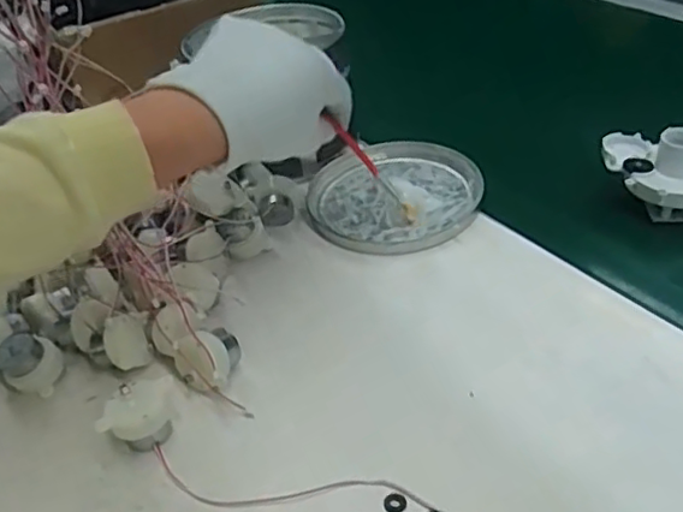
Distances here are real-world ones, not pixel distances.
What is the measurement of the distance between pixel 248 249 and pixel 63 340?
0.430 feet

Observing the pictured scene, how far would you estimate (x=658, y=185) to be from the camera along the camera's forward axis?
46.3 centimetres

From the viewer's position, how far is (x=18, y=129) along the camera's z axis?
1.101ft

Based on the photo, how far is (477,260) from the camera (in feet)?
1.545

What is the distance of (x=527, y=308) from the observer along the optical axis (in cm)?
43.1

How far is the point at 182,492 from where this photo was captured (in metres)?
0.358

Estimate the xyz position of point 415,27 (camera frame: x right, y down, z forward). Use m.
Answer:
(0.111, -0.343, 1.058)

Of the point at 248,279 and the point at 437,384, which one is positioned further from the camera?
the point at 248,279

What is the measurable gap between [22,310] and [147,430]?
136mm

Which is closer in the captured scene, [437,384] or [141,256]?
[437,384]

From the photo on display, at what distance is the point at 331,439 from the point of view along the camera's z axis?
371mm

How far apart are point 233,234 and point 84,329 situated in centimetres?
11.3

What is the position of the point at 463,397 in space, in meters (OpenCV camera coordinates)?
(0.066, 0.077, 0.382)

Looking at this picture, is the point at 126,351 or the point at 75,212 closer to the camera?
the point at 75,212

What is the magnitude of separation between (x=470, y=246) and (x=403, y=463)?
0.178m

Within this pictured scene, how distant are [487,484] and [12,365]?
0.889ft

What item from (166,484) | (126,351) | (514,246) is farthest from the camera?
(514,246)

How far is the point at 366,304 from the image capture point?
0.447 metres

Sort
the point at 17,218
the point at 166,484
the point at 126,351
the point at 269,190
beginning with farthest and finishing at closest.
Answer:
the point at 269,190 > the point at 126,351 > the point at 166,484 > the point at 17,218

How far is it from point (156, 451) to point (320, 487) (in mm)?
92

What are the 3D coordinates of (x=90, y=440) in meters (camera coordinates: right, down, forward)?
(-0.134, 0.099, 0.386)

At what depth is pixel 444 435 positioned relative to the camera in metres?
0.366

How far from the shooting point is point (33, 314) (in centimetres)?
44.1
